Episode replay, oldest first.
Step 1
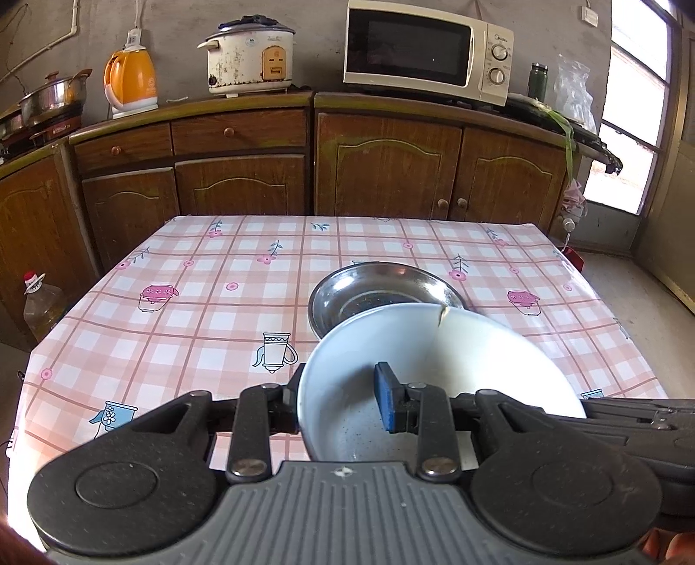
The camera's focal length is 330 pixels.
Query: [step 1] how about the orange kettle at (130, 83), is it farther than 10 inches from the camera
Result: Yes.
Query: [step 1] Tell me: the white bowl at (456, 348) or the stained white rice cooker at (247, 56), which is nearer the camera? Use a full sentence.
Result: Of the white bowl at (456, 348) and the stained white rice cooker at (247, 56), the camera is closer to the white bowl.
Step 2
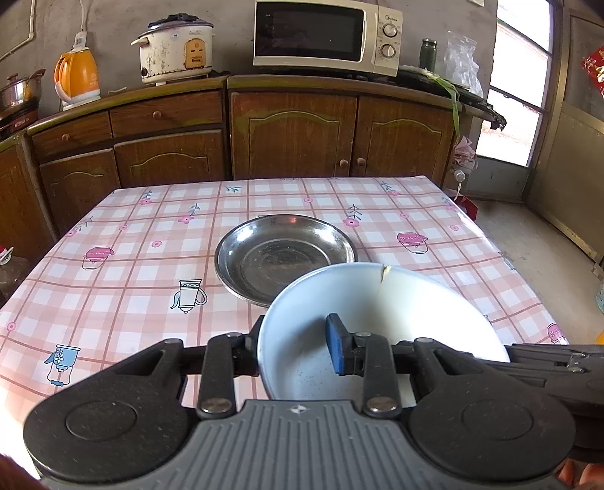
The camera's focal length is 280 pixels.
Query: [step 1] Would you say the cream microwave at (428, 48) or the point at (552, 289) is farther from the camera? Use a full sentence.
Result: From the camera's viewpoint, the farther of the cream microwave at (428, 48) and the point at (552, 289) is the cream microwave at (428, 48).
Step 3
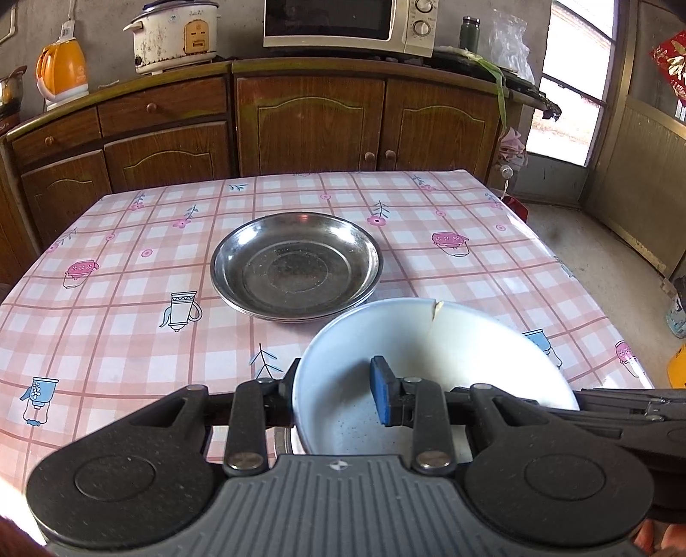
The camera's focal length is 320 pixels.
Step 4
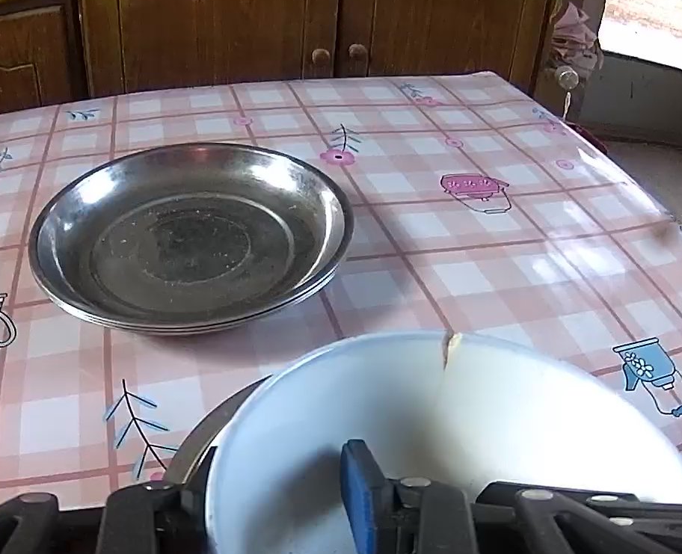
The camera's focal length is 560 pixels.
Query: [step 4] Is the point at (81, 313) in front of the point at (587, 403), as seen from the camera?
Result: No.
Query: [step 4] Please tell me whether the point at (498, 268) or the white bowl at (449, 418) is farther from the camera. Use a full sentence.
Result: Measured from the camera, the farther of the point at (498, 268) and the white bowl at (449, 418) is the point at (498, 268).
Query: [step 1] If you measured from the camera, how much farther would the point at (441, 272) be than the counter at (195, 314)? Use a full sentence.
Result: From the camera, the point at (441, 272) is more distant than the counter at (195, 314) by 4.4 inches.
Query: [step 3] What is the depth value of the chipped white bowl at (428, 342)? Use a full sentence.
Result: From where the picture was taken, the chipped white bowl at (428, 342) is about 6.5 inches away.
